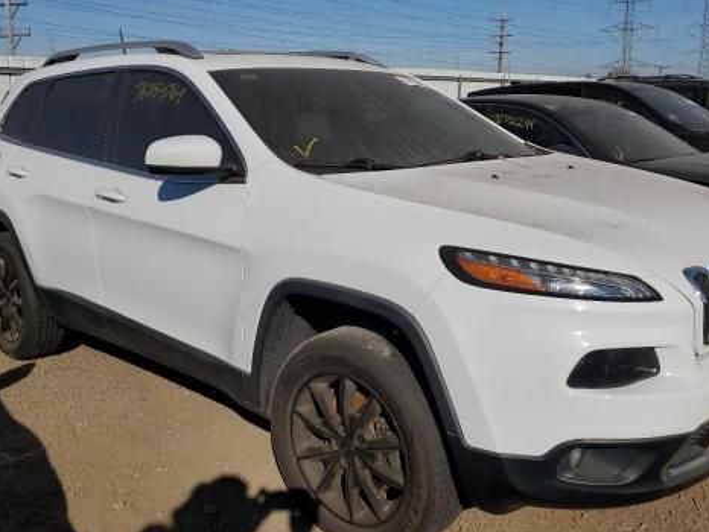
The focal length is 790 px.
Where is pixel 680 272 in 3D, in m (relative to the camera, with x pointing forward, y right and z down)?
(2.37, 0.99, 0.02)

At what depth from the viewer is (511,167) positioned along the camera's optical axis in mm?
3413

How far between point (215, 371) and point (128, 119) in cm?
136

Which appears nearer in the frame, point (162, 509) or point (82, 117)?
point (162, 509)

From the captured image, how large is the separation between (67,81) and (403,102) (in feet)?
6.24

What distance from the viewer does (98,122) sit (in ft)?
13.2

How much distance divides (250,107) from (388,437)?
1521 millimetres

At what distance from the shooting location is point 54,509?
3173 mm

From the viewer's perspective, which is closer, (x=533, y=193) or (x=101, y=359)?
(x=533, y=193)

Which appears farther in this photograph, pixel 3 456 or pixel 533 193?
pixel 3 456

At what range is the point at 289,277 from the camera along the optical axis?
2851 millimetres

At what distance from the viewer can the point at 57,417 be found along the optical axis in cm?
406

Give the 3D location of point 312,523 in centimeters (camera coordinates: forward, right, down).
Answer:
(300, -16, 98)

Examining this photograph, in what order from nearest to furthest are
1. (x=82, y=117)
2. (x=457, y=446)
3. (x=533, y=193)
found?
1. (x=457, y=446)
2. (x=533, y=193)
3. (x=82, y=117)

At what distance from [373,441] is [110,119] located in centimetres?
221

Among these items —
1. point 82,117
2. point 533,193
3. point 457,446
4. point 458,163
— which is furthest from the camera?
point 82,117

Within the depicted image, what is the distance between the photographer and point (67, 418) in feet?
13.3

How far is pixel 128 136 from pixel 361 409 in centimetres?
187

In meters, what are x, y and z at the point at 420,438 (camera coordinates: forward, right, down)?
(2.50, 0.21, 0.55)

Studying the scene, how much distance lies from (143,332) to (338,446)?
124 cm

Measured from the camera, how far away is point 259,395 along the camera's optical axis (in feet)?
10.2

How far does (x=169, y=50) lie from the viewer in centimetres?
380

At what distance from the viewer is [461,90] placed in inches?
867
